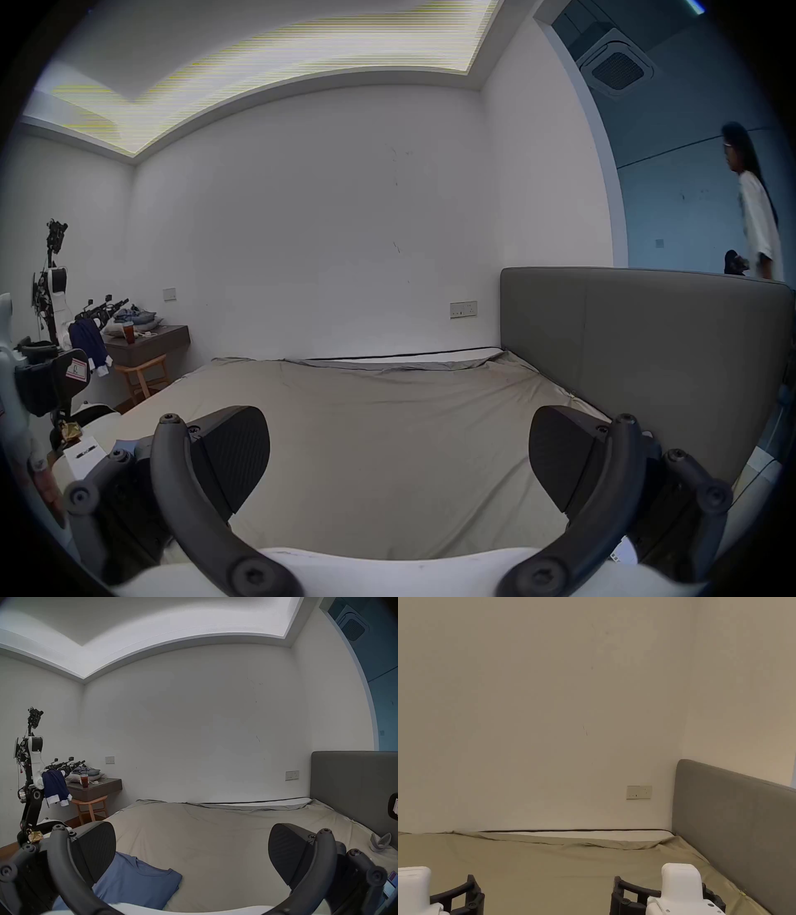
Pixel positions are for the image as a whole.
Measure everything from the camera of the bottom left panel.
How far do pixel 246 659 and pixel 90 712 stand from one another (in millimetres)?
2273

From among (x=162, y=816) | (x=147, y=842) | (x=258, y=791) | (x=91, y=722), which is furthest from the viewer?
(x=91, y=722)

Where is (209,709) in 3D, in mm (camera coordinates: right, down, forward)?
(109, -480, 1369)

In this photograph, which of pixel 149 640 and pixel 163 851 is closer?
pixel 163 851

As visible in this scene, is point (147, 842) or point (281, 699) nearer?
point (147, 842)

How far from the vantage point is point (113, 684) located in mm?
1545

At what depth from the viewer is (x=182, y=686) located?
140.6 centimetres

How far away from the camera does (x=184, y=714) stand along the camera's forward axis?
1.411 meters

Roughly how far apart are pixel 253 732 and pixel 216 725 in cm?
38.3

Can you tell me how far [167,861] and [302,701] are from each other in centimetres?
186.7

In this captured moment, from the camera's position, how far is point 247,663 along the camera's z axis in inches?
50.45

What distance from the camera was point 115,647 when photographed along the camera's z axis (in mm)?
1357

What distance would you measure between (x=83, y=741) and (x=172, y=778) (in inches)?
61.70

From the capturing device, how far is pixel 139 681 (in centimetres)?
148.8

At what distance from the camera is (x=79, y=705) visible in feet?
5.290

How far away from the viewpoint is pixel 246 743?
1324mm

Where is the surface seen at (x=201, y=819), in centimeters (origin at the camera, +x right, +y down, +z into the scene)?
(2.6, 50.6, 102.4)

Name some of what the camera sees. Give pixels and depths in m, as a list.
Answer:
- tan bed sheet (213, 835): 0.790 m
